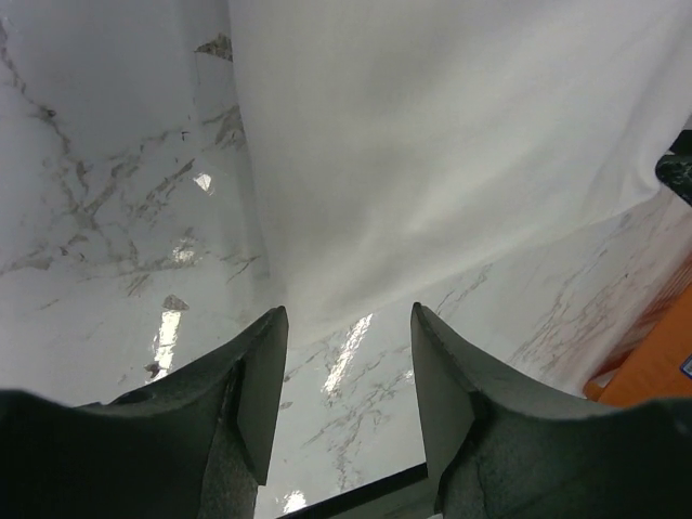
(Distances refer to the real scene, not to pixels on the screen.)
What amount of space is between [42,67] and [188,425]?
9.6 cm

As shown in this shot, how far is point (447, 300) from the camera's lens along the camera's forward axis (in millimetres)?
258

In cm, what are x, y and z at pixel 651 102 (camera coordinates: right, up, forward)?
(17.0, 8.7, 23.1)

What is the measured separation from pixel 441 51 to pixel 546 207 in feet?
0.435

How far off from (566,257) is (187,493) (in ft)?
1.006

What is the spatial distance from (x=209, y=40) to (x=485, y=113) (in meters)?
0.117

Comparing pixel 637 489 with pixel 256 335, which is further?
pixel 256 335

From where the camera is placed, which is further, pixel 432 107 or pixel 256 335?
pixel 432 107

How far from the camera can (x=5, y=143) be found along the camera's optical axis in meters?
0.108

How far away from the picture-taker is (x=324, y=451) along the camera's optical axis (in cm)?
29.5

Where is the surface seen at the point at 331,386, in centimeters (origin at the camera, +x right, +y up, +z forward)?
(-0.8, -7.5, 25.0)

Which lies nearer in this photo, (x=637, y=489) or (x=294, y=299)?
(x=637, y=489)

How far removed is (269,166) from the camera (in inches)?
5.78

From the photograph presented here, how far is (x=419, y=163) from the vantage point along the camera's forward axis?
0.590 feet

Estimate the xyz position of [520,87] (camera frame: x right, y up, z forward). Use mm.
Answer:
(75, 74, 182)

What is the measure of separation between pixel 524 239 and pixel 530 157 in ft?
0.203

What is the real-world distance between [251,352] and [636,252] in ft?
1.294

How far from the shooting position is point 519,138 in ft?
0.657

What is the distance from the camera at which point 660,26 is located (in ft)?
0.648

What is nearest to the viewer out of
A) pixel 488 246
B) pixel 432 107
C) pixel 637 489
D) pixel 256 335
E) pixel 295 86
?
pixel 637 489

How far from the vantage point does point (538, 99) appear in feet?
0.629

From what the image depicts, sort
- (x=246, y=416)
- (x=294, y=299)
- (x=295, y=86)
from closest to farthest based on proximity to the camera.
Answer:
1. (x=246, y=416)
2. (x=295, y=86)
3. (x=294, y=299)

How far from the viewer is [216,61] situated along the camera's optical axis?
121 millimetres
